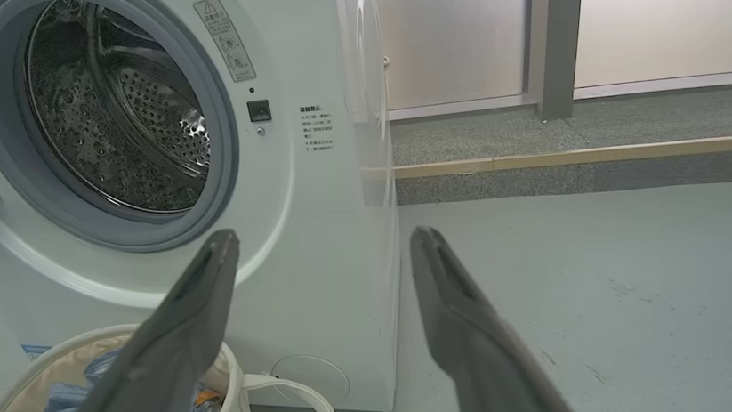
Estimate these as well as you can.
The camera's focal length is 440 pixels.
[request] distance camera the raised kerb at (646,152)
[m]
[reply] 1.120 m.
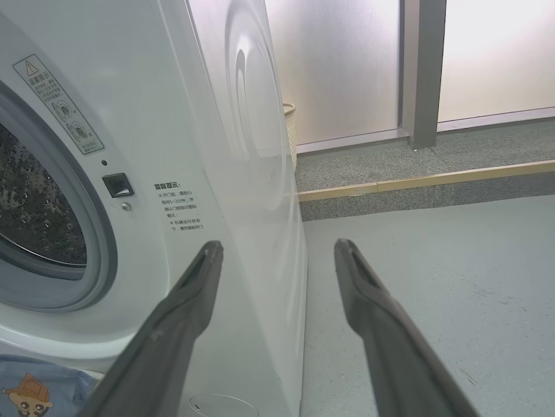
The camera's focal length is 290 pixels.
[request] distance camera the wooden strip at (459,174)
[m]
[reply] 0.898 m.
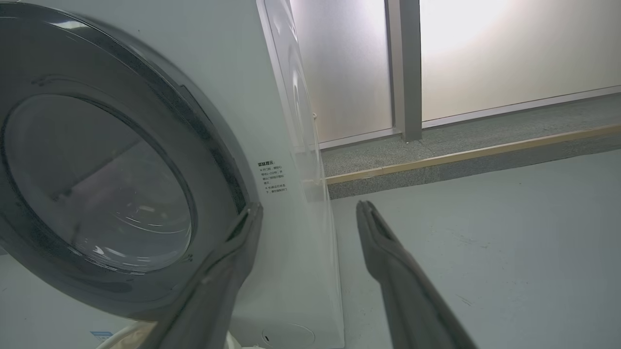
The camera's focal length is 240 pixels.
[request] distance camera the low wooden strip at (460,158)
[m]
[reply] 1.018 m.
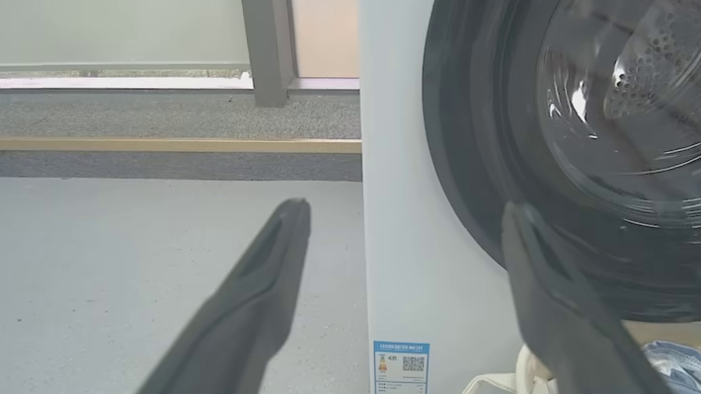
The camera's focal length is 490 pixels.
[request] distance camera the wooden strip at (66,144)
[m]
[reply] 1.309 m.
